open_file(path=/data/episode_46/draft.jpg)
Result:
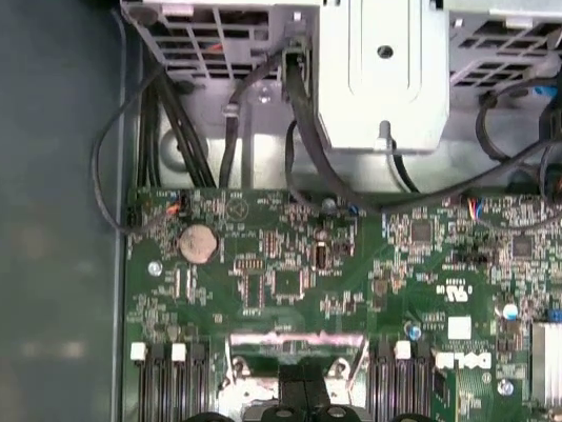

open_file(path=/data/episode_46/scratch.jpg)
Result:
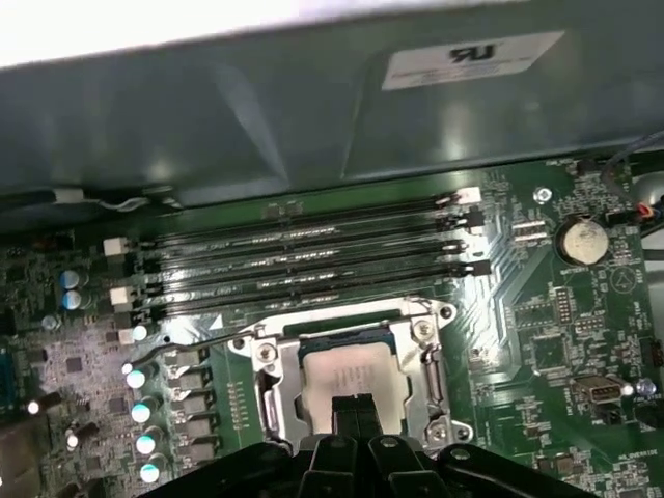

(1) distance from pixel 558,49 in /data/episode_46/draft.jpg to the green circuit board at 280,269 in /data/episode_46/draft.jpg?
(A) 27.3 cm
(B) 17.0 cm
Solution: (B) 17.0 cm
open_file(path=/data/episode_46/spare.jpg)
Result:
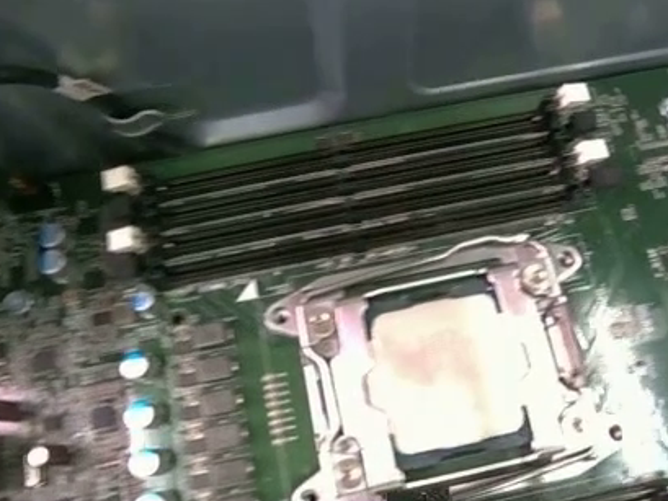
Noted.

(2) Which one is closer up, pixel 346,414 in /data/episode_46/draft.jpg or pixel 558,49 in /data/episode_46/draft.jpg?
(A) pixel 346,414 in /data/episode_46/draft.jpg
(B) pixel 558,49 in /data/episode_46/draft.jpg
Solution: (A) pixel 346,414 in /data/episode_46/draft.jpg
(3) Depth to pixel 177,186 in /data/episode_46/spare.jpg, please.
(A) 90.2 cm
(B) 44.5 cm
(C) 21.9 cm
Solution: (C) 21.9 cm
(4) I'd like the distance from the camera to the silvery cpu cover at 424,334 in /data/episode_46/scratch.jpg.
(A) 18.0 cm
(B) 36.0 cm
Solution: (A) 18.0 cm
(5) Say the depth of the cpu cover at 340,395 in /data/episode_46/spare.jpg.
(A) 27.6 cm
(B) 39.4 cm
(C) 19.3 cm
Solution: (C) 19.3 cm
